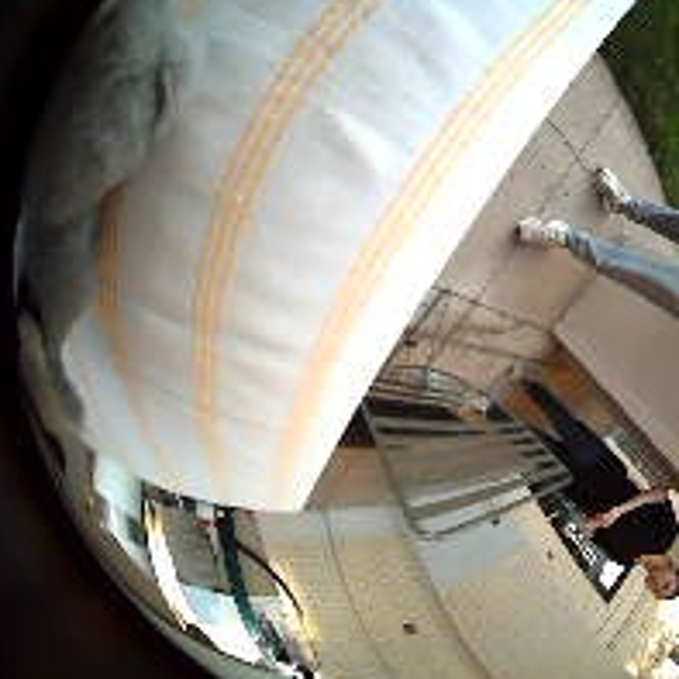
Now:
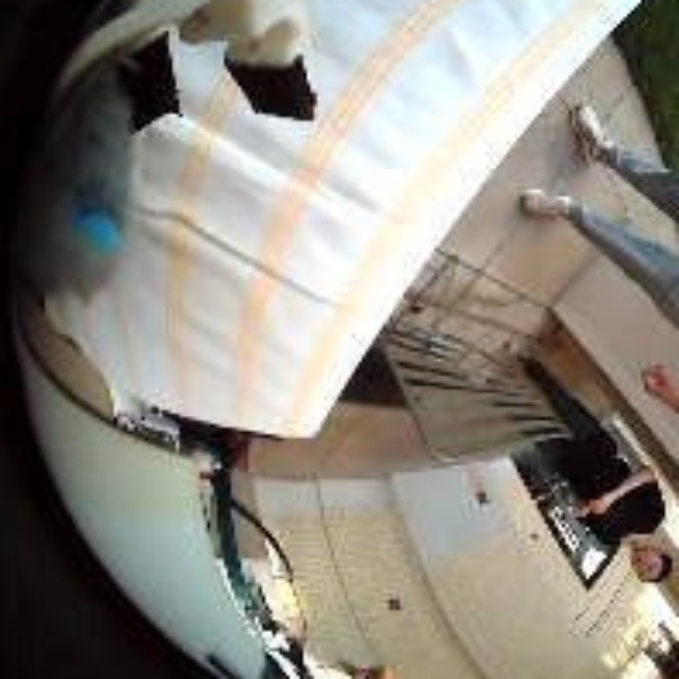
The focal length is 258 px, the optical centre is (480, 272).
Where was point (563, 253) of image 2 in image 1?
[562, 277]
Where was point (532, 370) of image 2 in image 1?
[534, 393]
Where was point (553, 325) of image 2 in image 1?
[553, 347]
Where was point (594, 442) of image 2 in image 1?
[597, 464]
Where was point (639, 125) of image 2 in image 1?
[630, 138]
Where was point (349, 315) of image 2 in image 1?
[304, 433]
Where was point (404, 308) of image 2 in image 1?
[400, 343]
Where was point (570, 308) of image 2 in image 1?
[570, 330]
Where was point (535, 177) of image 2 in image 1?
[528, 204]
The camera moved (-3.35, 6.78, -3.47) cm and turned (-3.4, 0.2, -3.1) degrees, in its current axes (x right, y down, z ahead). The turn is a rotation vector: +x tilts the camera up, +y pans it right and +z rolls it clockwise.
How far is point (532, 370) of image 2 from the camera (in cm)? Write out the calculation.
In image 1: (534, 393)
Lens distortion: too large to triangulate
Depth by eye ~ 165.8 cm
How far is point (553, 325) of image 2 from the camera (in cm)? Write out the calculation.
In image 1: (553, 347)
Lens distortion: small
Without the rotation = (553, 347) rotated by (3.4, -0.2, 3.1) degrees = (547, 334)
Disparity in y = 334 - 325 = 9 px, too small to triangulate
Depth by eye ~ 180.2 cm
